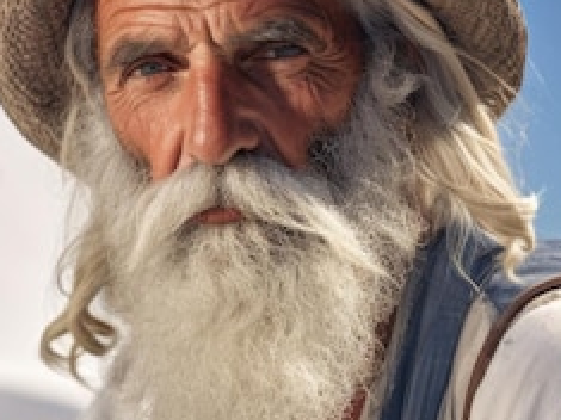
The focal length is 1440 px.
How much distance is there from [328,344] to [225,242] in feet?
0.54

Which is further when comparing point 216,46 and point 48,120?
point 48,120

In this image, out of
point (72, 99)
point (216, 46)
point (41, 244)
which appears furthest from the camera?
point (41, 244)

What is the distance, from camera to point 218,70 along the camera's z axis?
1.63 metres

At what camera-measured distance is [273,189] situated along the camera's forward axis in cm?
162

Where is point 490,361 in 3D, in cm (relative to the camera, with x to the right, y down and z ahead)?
(21, 15, 147)

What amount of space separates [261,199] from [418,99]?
26cm

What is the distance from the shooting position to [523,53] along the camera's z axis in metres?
1.81

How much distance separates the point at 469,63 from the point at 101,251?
1.76ft

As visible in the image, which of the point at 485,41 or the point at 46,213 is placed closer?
the point at 485,41

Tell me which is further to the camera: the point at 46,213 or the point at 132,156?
the point at 46,213

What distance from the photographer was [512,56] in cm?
180

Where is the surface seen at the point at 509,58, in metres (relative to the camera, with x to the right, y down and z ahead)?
(0.28, -0.19, 1.80)

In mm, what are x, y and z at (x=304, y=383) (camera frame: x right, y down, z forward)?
(27, 197, 1637)

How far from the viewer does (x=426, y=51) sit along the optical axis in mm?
1724

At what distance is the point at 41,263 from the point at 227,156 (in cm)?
1108

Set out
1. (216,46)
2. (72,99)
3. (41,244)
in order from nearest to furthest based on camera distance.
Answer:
(216,46) → (72,99) → (41,244)

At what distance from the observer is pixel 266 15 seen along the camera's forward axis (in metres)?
1.63

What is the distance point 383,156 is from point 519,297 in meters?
0.29

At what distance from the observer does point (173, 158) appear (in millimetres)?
1675

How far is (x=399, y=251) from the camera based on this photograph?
5.56 feet

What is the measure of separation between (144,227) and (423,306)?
34 centimetres

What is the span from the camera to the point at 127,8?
1.71m
